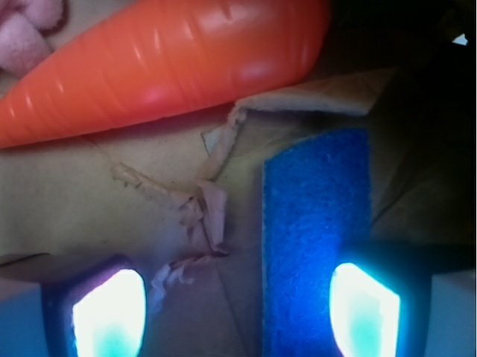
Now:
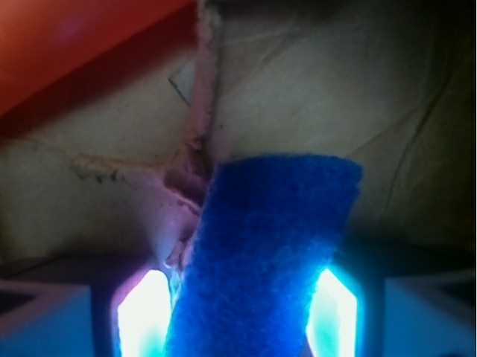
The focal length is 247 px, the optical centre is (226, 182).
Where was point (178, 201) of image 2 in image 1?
[176, 221]
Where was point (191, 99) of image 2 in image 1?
[211, 152]
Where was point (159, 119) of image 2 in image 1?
[184, 158]
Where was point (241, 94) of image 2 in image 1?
[246, 160]
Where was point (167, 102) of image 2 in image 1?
[194, 148]
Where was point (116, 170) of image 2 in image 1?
[141, 182]
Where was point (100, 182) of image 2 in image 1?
[125, 186]
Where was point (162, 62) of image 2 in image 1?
[200, 121]
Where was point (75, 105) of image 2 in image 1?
[131, 129]
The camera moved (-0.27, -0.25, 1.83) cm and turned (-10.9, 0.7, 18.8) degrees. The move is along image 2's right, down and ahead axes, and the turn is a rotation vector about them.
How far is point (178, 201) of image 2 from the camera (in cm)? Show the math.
Match in image 1: (176, 221)
Lens distortion: small
Without the rotation = (176, 221) rotated by (10.9, -0.7, -18.8) degrees = (181, 189)
Shift in y = 189 − 201 = -12 px
Pixels from centre = 189 − 182 = 7 px
Depth = (focal length × move down − pixels from centre × move ahead) ÷ shift = (247 × (-0.25) − 7 × 1.83) ÷ (-12) = (-61.75 − 12.81) ÷ (-12) = -74.56 ÷ (-12) = 6.2 cm
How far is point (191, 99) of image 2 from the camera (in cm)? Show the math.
Match in image 1: (211, 152)
Lens distortion: small
Without the rotation = (211, 152) rotated by (10.9, -0.7, -18.8) degrees = (190, 111)
Shift in y = 111 − 99 = 12 px
Pixels from centre = 111 − 182 = -71 px
Depth = (focal length × move down − pixels from centre × move ahead) ÷ shift = (247 × (-0.25) − (-71) × 1.83) ÷ 12 = (-61.75 − (-129.93)) ÷ 12 = 68.18 ÷ 12 = 5.7 cm
